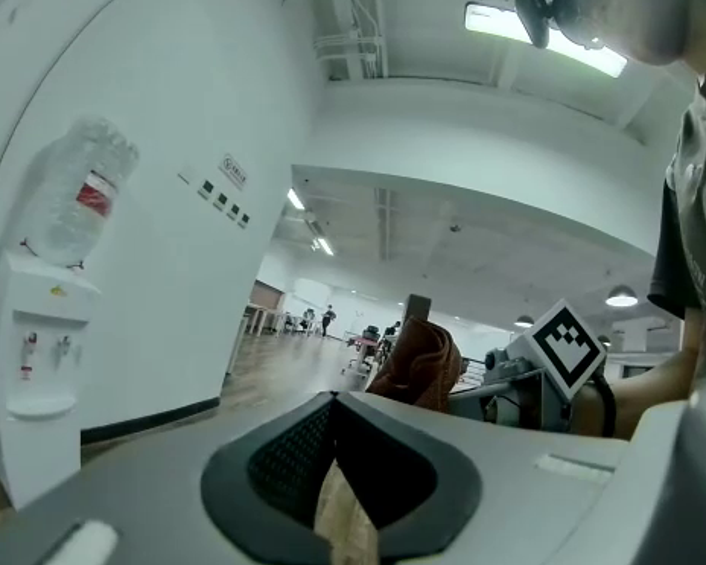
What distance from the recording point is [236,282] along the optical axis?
58.31 inches

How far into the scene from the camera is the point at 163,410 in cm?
101.3

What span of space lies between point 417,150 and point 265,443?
75.91 inches

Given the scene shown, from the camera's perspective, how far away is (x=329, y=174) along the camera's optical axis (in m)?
1.760

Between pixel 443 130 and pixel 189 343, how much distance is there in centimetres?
236.4

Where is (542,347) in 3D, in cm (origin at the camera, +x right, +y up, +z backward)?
(15.5, -5.3, -15.7)

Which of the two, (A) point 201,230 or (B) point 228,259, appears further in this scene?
(B) point 228,259

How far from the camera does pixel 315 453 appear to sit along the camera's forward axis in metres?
0.088

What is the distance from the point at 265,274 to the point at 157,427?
3617 mm

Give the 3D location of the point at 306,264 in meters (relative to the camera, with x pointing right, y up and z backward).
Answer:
(-0.937, 0.373, -4.569)

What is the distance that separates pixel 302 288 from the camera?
4668 millimetres

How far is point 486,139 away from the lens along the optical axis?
151.6cm

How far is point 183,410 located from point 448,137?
274.9 cm

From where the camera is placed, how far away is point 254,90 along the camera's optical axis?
108.5 cm

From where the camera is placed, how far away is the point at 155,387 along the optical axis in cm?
95.1

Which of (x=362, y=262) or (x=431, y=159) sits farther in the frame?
(x=362, y=262)

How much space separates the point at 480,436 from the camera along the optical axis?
0.067 metres

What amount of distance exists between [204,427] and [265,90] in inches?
69.61

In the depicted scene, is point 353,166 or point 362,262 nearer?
point 353,166

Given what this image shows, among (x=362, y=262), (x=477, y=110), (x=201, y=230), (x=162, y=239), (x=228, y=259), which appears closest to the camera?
(x=162, y=239)

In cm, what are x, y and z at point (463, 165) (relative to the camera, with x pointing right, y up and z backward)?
(81.2, 84.8, -150.1)

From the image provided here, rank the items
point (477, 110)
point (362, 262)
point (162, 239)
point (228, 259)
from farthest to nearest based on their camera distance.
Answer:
point (362, 262) > point (477, 110) > point (228, 259) > point (162, 239)

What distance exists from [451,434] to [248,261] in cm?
169.8
